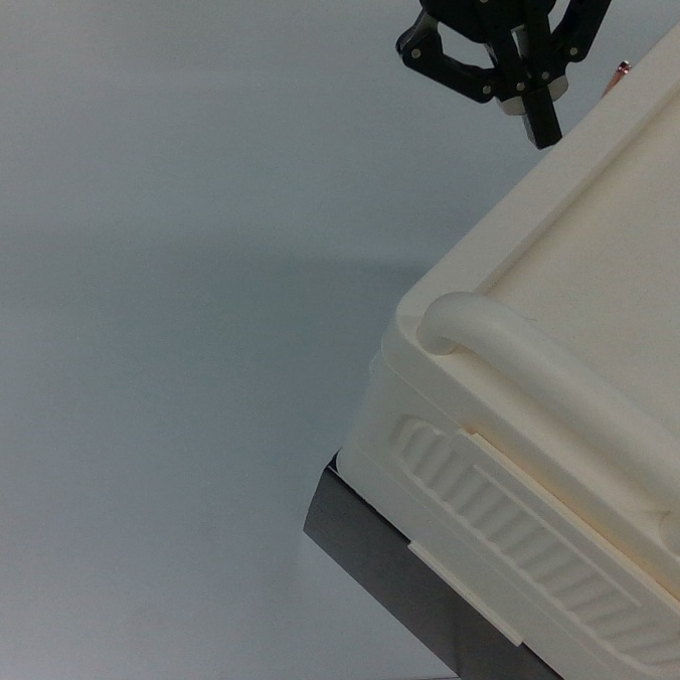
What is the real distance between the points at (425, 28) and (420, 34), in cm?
0.4
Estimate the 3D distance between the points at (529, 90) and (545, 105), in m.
0.013
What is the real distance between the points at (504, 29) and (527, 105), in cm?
4.9
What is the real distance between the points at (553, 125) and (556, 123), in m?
0.002
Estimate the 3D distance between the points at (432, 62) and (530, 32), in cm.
5.4
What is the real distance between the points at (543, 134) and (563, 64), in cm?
4.2
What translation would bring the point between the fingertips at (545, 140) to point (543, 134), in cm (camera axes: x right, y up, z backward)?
-0.4, 0.2, 0.8
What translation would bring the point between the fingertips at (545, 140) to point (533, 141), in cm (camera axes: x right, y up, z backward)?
-0.9, -0.2, 0.7
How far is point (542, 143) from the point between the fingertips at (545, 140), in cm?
1.2
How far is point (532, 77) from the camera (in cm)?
51.6
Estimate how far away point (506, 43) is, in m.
0.491
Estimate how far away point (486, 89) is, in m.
0.508
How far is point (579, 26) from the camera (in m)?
0.491
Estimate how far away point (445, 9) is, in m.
0.487
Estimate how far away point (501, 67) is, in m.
0.503
